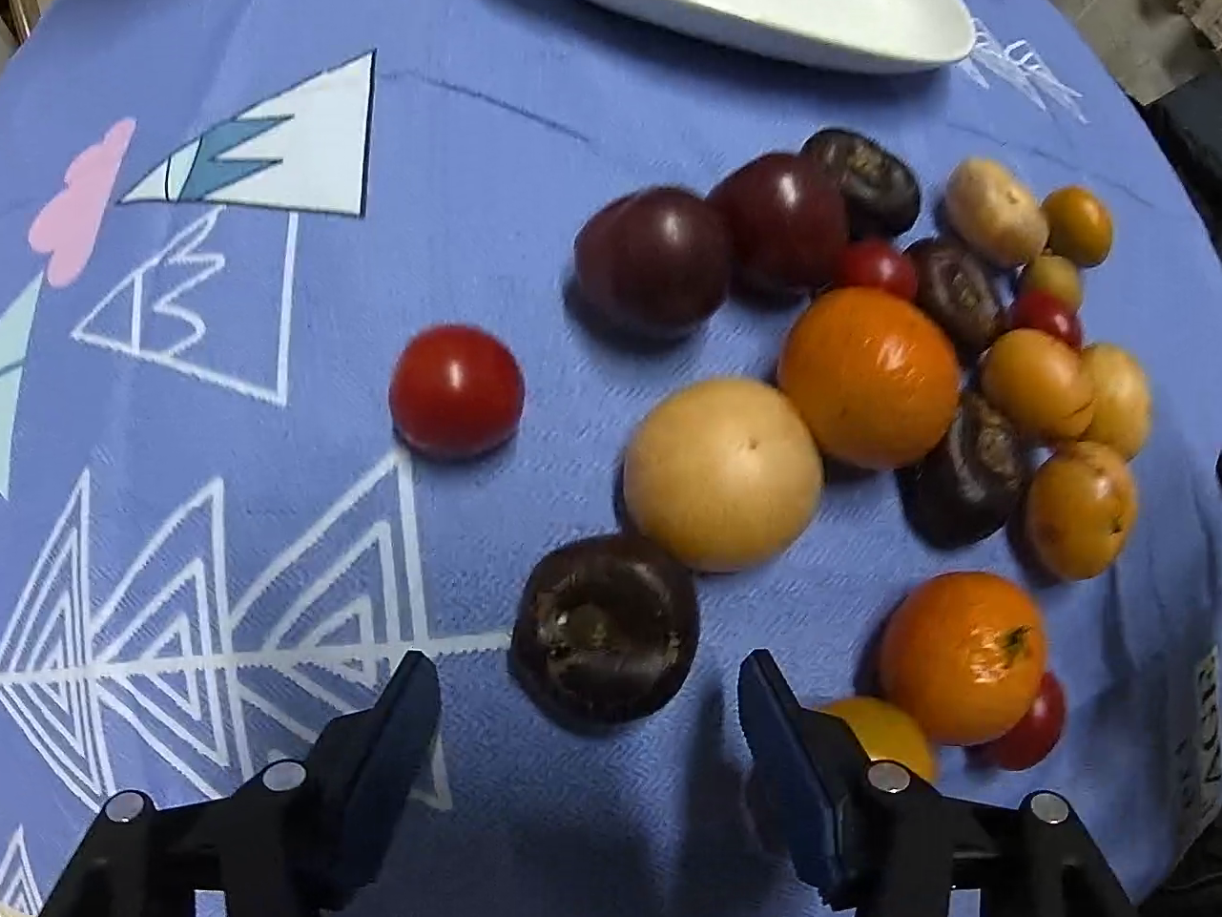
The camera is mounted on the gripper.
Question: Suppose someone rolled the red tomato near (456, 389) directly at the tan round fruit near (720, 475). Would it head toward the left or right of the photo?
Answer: Right.

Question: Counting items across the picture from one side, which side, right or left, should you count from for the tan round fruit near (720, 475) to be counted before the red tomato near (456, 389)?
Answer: Right.

